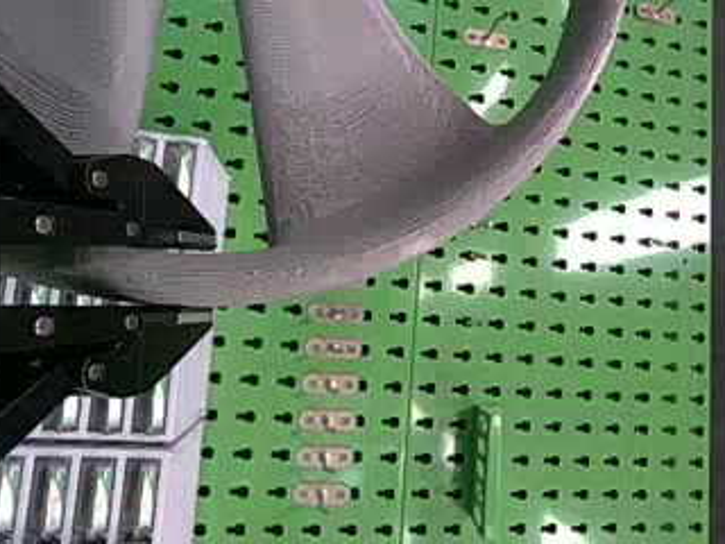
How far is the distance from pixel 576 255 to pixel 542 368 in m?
0.183

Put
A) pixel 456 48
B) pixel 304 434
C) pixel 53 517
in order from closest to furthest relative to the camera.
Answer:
pixel 53 517
pixel 304 434
pixel 456 48

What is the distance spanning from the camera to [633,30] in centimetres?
77.6

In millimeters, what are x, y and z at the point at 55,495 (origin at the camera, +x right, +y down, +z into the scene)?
(-297, 218, 502)

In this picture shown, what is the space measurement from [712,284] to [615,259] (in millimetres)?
251

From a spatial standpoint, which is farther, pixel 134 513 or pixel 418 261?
pixel 418 261

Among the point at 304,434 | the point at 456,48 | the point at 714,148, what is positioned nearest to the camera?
the point at 304,434

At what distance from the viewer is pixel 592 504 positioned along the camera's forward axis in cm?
69.5

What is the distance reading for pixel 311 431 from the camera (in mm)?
678

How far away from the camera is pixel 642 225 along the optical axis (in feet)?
2.447

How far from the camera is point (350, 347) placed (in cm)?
69.0

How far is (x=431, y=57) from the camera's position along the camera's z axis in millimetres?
744

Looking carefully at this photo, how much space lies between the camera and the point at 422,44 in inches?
29.33

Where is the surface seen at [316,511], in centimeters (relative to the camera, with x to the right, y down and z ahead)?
(-6.2, 32.6, 66.9)

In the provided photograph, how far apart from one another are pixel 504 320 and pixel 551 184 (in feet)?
0.745

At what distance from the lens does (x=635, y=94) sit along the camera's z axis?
30.11 inches

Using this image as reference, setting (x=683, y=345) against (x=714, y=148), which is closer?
(x=683, y=345)

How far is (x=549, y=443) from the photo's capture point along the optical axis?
700 millimetres

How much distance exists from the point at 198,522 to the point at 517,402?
0.466m

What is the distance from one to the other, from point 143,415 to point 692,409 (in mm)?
775

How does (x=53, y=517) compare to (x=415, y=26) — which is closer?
(x=53, y=517)

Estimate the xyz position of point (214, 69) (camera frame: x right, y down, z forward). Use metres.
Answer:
(-0.208, -0.288, 0.717)

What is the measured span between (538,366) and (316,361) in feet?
1.074
